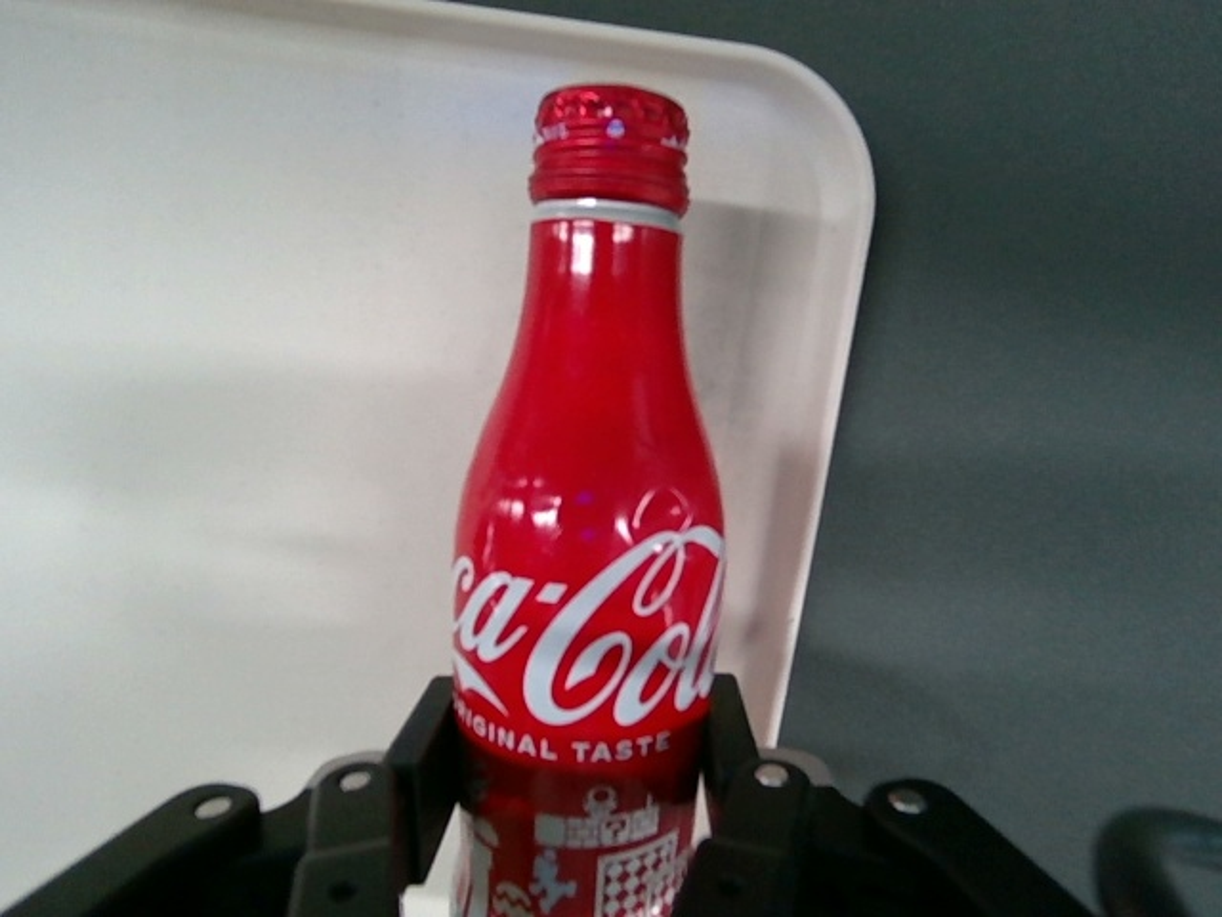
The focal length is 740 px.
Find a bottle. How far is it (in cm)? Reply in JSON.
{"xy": [587, 539], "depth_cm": 11.7}
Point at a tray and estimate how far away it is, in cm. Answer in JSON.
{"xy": [264, 211], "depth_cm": 18.9}
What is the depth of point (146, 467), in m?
0.20
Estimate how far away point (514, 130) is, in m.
0.18
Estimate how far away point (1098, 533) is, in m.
0.20
